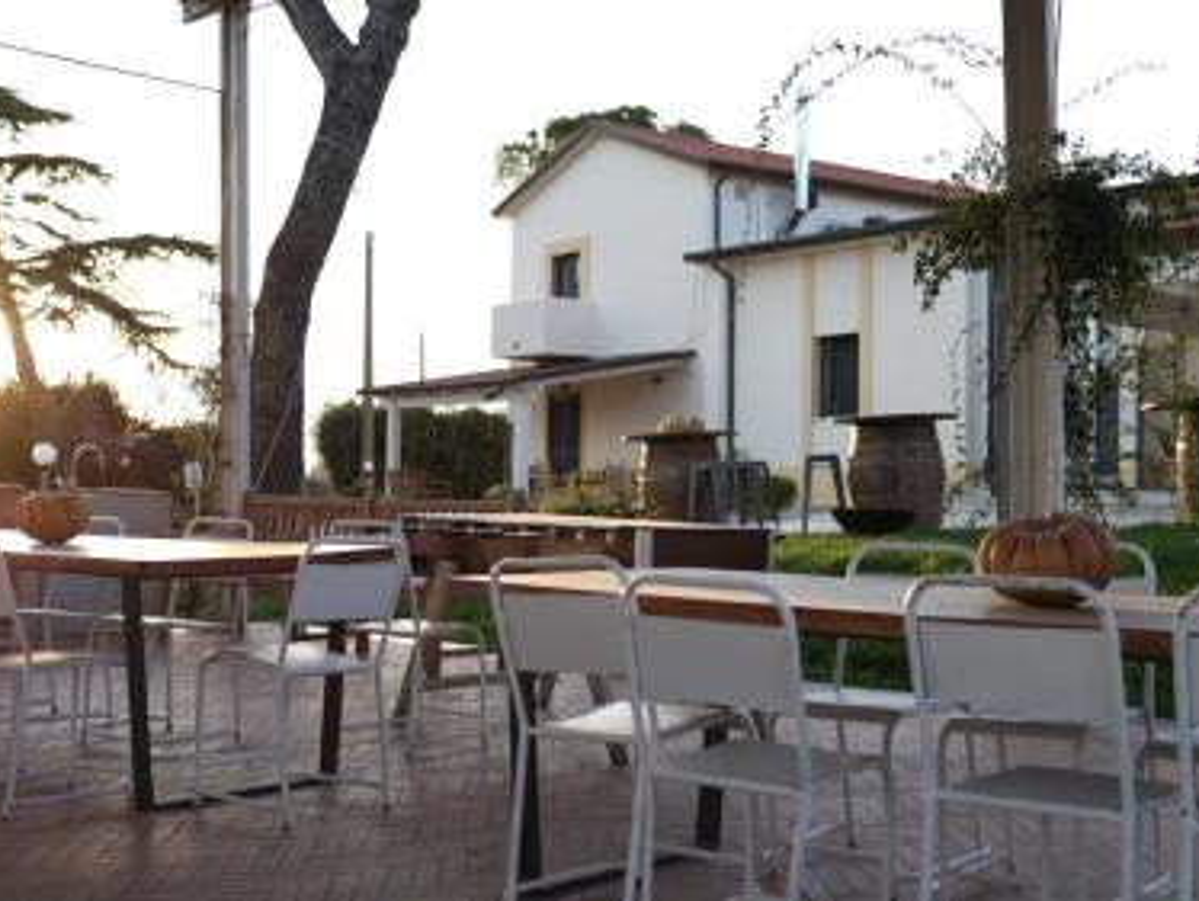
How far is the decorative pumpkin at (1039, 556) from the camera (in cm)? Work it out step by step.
Opposite edges: (977, 559), (1117, 559)
True size ≈ 28.0 cm
Size in pixels = 1117 − 977 = 140 px
Focal length ≈ 1740 px
Depth = focal length × true size ÷ size in pixels = 1740 × 28.0 ÷ 140 = 348.0 cm
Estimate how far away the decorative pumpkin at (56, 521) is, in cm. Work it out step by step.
Opposite edges: (15, 516), (89, 516)
True size ≈ 24.6 cm
Size in pixels = 89 − 15 = 74 px
Depth = focal length × true size ÷ size in pixels = 1740 × 24.6 ÷ 74 = 578.4 cm
